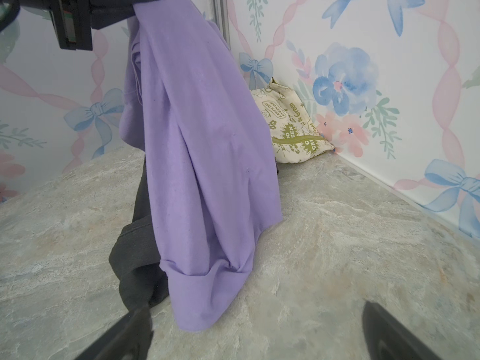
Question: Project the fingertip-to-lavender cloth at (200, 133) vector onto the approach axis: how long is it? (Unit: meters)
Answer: ~0.196 meters

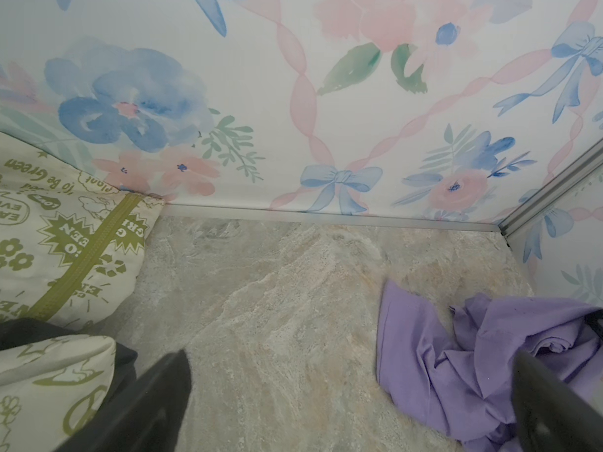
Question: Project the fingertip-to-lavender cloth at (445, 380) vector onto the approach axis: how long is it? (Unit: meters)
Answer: ~0.220 meters

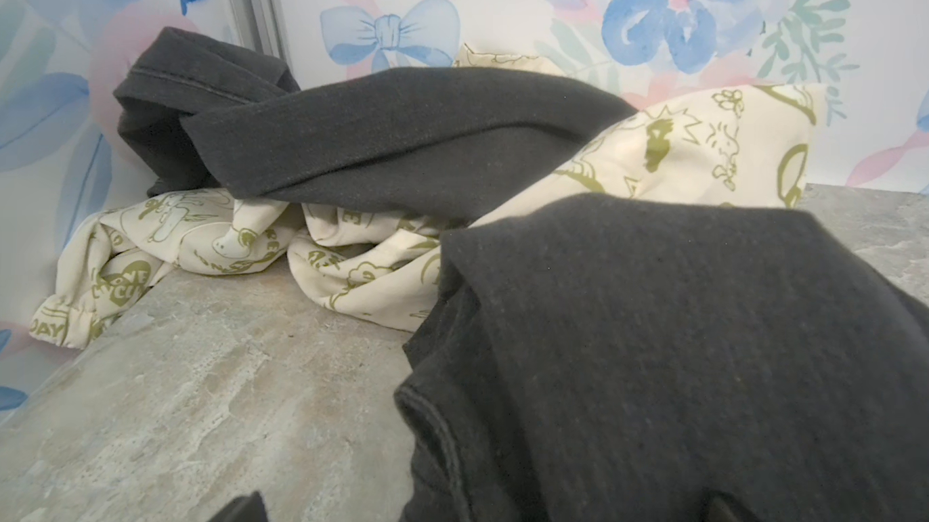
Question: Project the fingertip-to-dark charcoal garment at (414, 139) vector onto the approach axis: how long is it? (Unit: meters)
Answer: ~0.141 meters

